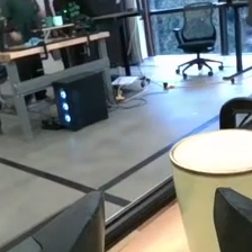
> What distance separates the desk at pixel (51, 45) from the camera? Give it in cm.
318.4 cm
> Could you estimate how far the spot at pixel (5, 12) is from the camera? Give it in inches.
131.5 in
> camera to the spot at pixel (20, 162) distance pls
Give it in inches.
114.1 in
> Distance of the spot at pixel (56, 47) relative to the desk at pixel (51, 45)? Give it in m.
0.054 m
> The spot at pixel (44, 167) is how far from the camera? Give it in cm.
273.5 cm
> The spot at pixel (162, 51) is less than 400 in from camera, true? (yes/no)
yes
